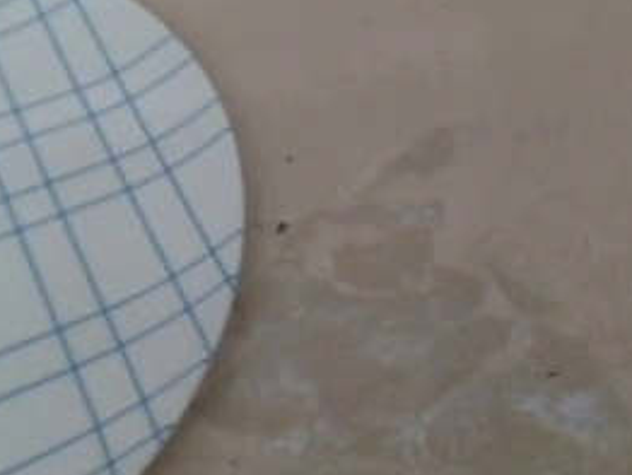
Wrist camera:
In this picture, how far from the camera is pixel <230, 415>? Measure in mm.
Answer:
236
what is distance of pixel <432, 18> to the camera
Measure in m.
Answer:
0.321
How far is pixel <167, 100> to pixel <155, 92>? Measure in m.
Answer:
0.005
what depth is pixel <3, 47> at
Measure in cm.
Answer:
30.8
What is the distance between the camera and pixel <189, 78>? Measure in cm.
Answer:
29.0
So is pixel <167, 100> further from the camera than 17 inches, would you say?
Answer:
no
